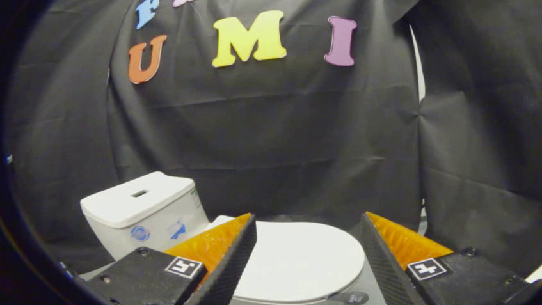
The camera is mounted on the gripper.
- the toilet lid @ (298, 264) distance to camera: 39.1 centimeters.
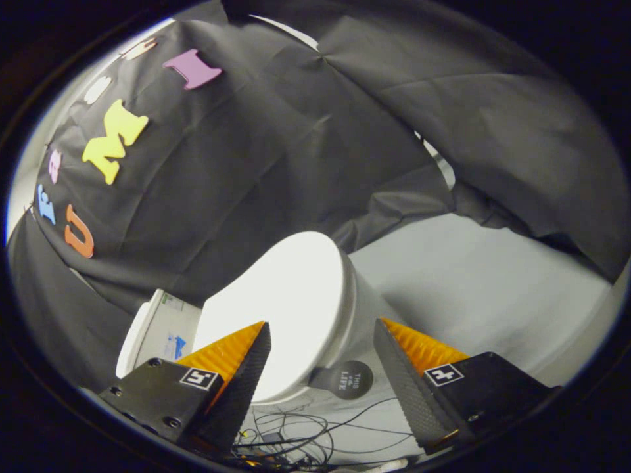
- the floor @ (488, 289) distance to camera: 43.3 centimeters.
